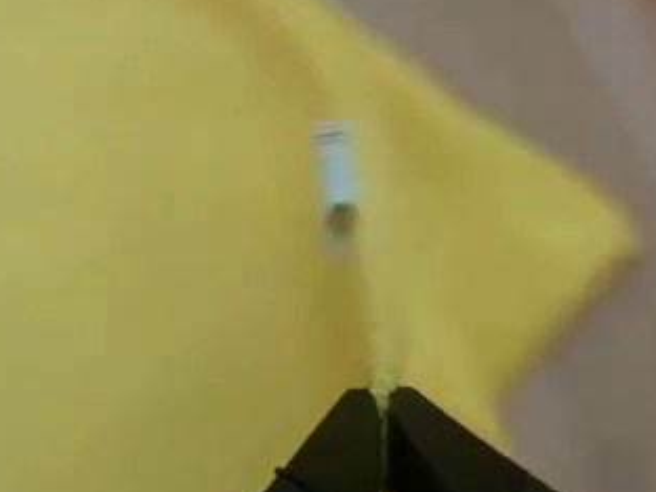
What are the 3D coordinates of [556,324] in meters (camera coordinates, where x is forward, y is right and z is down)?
(0.147, 0.049, 0.017)

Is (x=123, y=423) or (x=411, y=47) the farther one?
(x=411, y=47)

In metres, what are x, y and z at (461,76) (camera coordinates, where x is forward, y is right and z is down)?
(0.176, 0.033, -0.042)

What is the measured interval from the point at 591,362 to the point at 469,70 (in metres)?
0.079

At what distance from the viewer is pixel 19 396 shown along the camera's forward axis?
130 millimetres

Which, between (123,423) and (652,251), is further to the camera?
(652,251)

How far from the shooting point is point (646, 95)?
0.178m

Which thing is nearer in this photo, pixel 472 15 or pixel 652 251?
pixel 652 251

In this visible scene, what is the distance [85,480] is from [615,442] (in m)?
0.104

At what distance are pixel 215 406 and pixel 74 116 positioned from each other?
0.256 ft

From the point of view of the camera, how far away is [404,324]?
143 millimetres

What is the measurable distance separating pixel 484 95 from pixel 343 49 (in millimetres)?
37

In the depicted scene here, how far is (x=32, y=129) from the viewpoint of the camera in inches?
6.26

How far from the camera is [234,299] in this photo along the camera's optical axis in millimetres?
143

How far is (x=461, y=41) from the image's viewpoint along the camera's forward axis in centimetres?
18.2

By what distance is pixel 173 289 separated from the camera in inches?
5.63

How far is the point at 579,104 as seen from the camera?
6.90 inches
